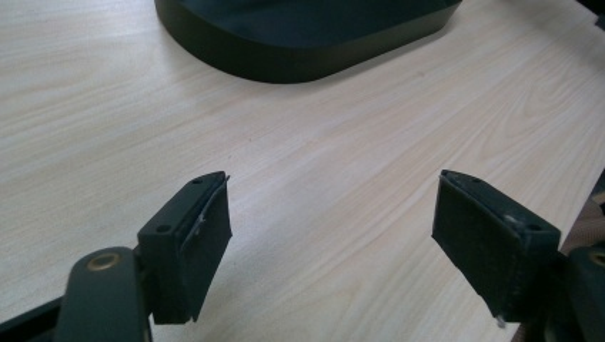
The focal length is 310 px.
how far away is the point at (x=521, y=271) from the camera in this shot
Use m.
0.066 m
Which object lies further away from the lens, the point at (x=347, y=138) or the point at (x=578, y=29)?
the point at (x=578, y=29)
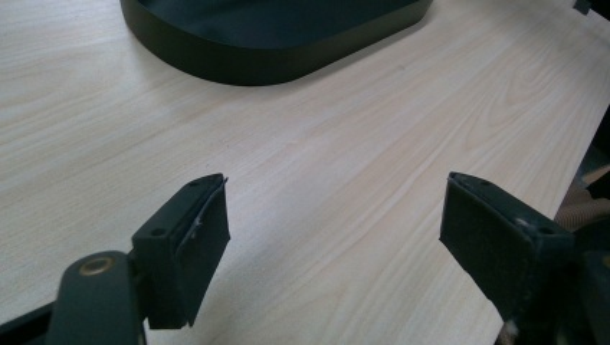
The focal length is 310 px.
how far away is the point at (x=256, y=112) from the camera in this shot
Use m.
0.187 m
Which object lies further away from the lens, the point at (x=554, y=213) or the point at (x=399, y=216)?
the point at (x=554, y=213)
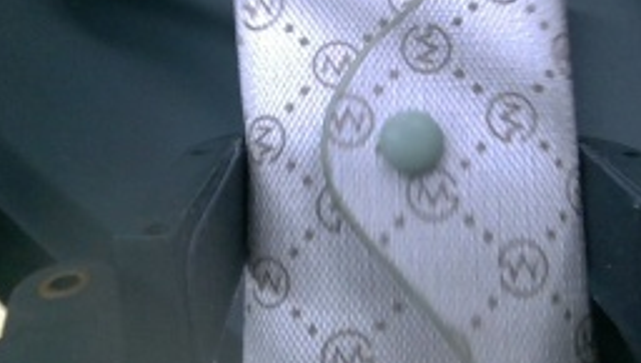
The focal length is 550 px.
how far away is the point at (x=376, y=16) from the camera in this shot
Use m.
0.088 m
